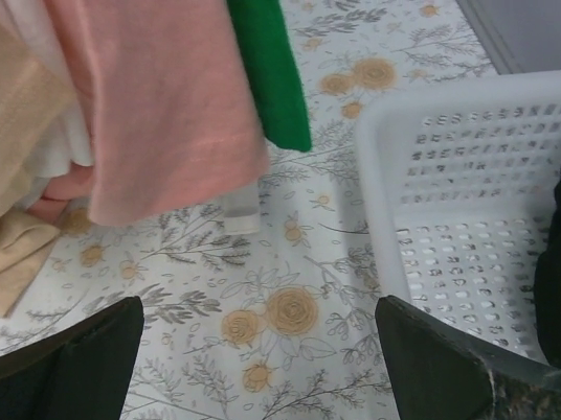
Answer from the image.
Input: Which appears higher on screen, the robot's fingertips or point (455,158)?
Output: Point (455,158).
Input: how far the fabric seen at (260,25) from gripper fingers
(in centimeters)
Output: 10.2 centimeters.
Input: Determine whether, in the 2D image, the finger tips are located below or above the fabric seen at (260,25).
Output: Below.
